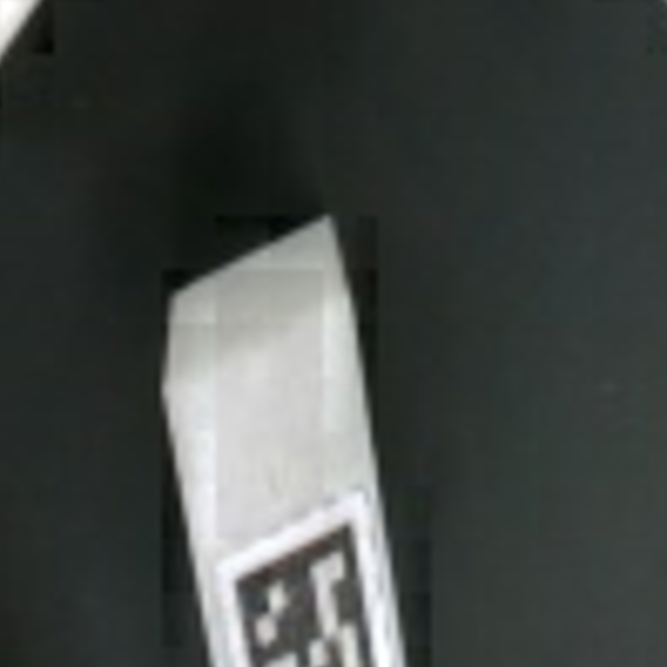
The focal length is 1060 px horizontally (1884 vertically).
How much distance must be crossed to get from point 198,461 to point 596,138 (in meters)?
0.08

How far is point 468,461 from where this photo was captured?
202 mm

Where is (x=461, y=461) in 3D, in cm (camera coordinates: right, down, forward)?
(2.4, 1.4, 20.2)

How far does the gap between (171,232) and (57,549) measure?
0.131ft

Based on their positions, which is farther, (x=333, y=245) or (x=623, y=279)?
(x=623, y=279)

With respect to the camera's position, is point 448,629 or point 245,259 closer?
point 245,259

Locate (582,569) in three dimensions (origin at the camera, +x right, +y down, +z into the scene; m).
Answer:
(0.049, 0.026, 0.209)

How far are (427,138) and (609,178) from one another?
3.5 cm

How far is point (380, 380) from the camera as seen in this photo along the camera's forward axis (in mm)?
198

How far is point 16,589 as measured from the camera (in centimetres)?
19.7

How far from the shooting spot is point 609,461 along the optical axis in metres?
0.21

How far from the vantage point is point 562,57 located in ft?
0.63

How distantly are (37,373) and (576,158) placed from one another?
100 millimetres

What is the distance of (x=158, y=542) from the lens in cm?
19.8

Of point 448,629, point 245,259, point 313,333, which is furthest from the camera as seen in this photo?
point 448,629

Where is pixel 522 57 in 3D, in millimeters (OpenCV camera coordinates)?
(34, -28, 191)

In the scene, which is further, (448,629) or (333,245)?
(448,629)

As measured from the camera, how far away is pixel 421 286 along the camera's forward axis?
196mm

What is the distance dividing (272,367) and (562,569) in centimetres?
7.3

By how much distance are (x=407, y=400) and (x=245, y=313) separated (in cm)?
4.0

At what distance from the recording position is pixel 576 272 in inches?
7.83

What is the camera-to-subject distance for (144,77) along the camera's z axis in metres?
0.18

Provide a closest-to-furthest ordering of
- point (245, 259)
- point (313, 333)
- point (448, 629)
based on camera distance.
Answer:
point (313, 333) < point (245, 259) < point (448, 629)
